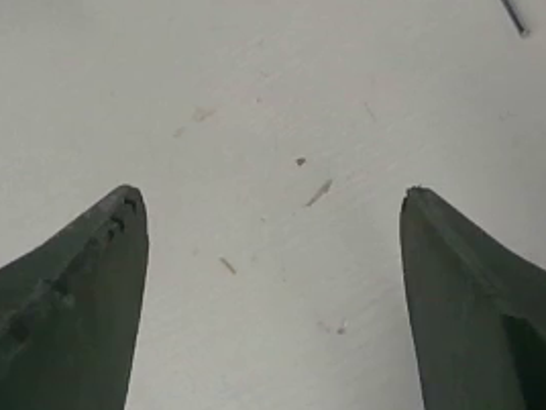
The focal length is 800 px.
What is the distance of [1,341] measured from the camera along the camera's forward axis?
0.265 ft

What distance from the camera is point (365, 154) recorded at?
33.5 centimetres

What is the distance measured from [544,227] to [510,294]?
0.226 metres

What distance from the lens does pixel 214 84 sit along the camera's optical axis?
36.2cm

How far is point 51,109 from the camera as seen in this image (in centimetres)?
38.8

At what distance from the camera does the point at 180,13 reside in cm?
37.4

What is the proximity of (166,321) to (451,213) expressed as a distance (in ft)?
0.787

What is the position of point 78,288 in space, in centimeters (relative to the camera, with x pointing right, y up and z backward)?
(-2.4, -1.0, -10.2)

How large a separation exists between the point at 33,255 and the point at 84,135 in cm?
27.9

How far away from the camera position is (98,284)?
113 mm

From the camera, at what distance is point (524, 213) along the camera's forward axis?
311 mm

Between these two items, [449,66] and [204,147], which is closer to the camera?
[449,66]

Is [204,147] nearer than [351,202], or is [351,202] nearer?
[351,202]

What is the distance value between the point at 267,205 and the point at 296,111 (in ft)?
0.141

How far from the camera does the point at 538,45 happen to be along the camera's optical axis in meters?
0.319

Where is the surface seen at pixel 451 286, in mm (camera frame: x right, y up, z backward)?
(25, -11, -111)

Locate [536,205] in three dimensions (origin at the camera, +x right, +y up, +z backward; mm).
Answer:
(103, 1, -310)

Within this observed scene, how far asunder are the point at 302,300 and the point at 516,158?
104 mm

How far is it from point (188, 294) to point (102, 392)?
232mm

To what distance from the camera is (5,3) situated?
0.408m
